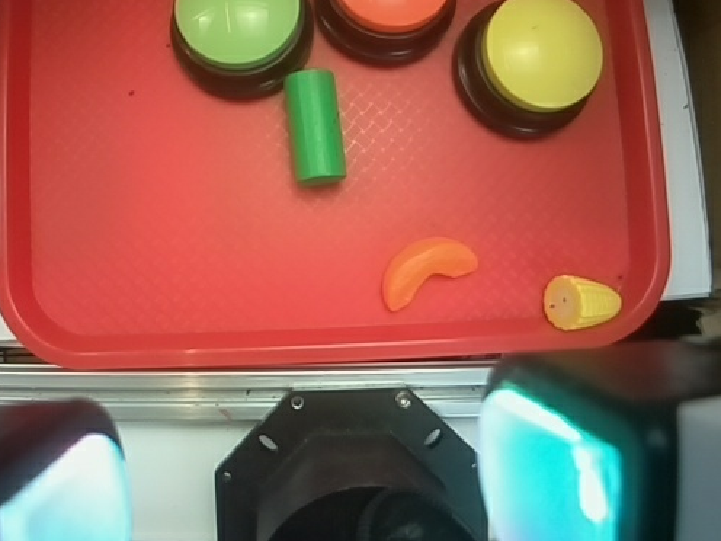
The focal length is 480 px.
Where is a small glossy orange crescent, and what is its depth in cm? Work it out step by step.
Pixel: (425, 271)
Edges: (381, 289), (465, 246)
Size in pixels = √((465 − 381)² + (289 − 246)²) = 94 px
Actual size ≈ 5.7 cm
Distance from the camera = focal length × actual size / size in pixels = 480 × 5.7 / 94 = 29.1 cm
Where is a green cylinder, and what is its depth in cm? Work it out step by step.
Pixel: (316, 125)
Edges: (307, 70), (321, 183)
Size in pixels = √((321 − 307)² + (183 − 70)²) = 114 px
Actual size ≈ 6.5 cm
Distance from the camera = focal length × actual size / size in pixels = 480 × 6.5 / 114 = 27.4 cm
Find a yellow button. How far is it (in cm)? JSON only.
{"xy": [541, 50], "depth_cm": 26.6}
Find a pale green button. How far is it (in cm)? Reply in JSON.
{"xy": [239, 9], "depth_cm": 26.1}
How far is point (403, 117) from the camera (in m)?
0.298
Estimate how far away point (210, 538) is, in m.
0.284
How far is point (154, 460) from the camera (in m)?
0.285
